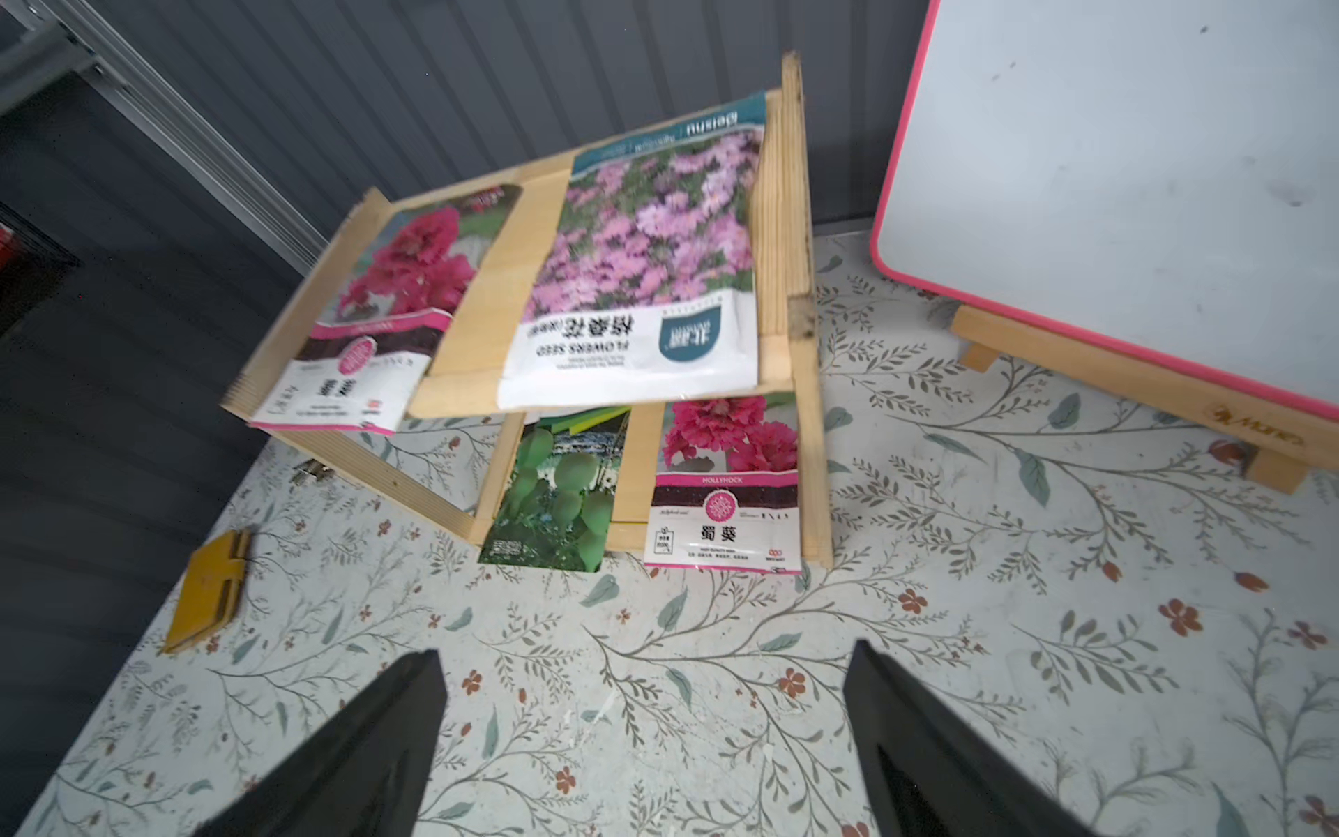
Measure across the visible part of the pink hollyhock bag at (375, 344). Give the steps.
Real span ≈ 17.7 cm
Edges: (321, 429), (475, 192)
Apparent span = √((475 − 321)² + (429 − 192)²) = 283 px
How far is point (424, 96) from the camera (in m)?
0.520
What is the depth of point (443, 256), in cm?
29.3
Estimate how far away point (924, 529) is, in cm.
32.3
